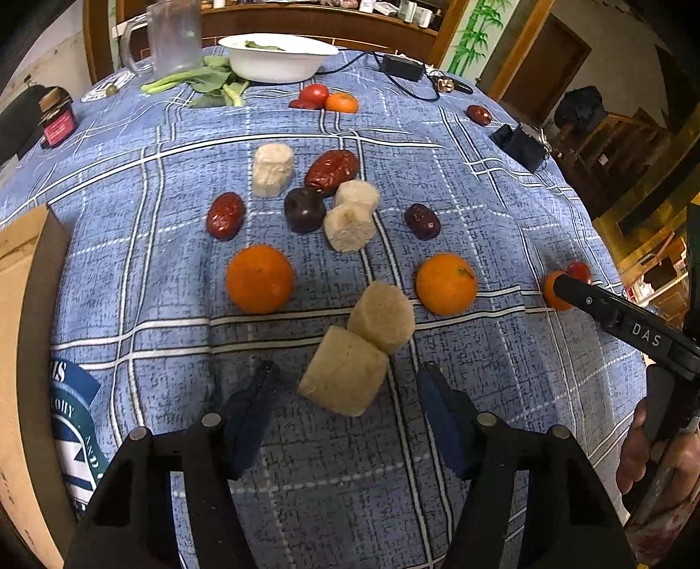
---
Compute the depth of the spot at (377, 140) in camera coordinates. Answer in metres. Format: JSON {"estimate_m": 0.196}
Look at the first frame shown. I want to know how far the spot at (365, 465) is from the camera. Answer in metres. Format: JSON {"estimate_m": 0.110}
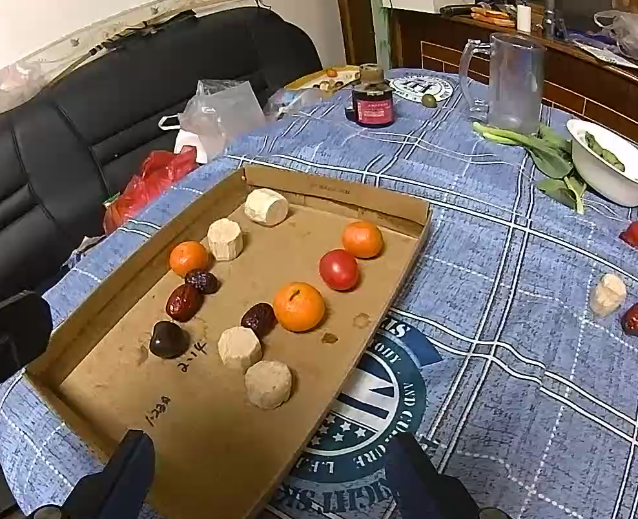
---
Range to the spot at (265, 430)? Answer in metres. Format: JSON {"estimate_m": 0.226}
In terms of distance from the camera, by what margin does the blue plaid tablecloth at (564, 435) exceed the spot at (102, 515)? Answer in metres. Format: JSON {"estimate_m": 0.148}
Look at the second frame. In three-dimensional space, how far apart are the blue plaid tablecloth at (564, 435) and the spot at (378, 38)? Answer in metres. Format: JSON {"estimate_m": 1.619}
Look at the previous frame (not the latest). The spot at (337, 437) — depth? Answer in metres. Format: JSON {"estimate_m": 0.115}
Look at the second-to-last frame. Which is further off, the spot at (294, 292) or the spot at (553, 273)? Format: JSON {"estimate": "spot at (553, 273)"}
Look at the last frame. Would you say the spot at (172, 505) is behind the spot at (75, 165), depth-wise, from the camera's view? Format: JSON {"estimate": false}
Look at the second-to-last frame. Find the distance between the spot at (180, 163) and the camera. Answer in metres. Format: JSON {"estimate_m": 0.154}
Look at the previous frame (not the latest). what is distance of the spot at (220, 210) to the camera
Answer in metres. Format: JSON {"estimate_m": 0.135}
